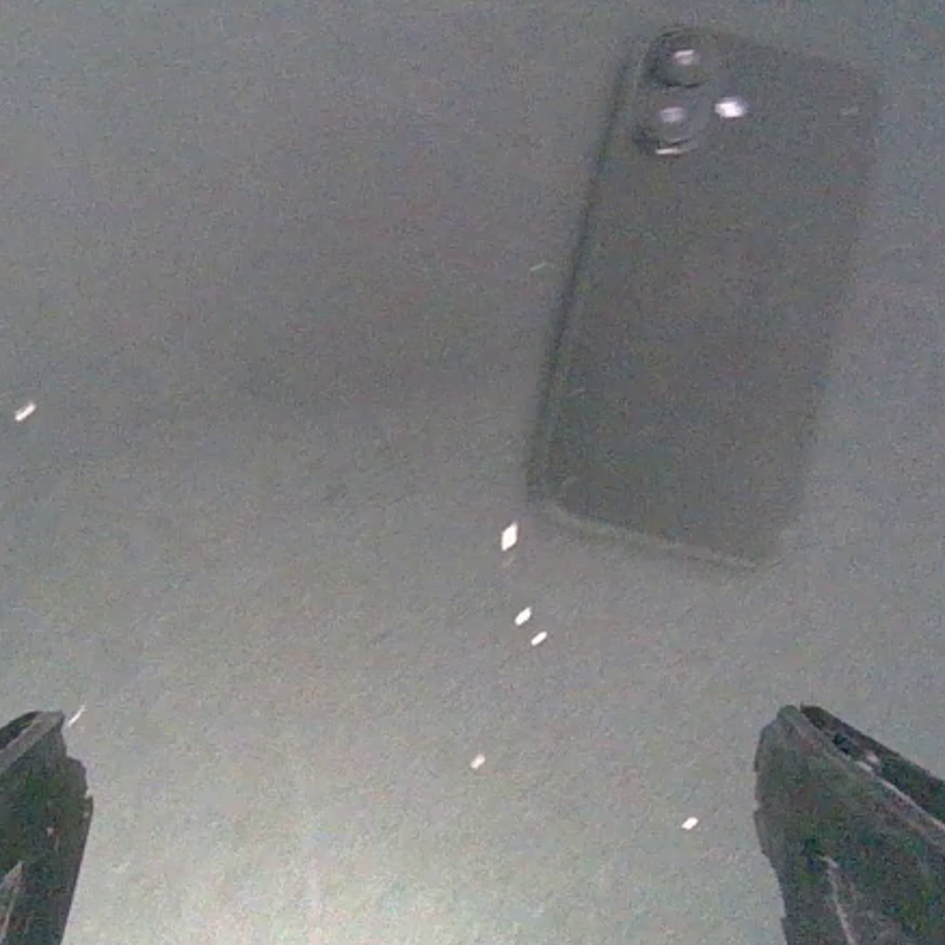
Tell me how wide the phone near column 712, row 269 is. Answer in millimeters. 75 mm
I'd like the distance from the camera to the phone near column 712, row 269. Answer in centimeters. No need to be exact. 24 cm
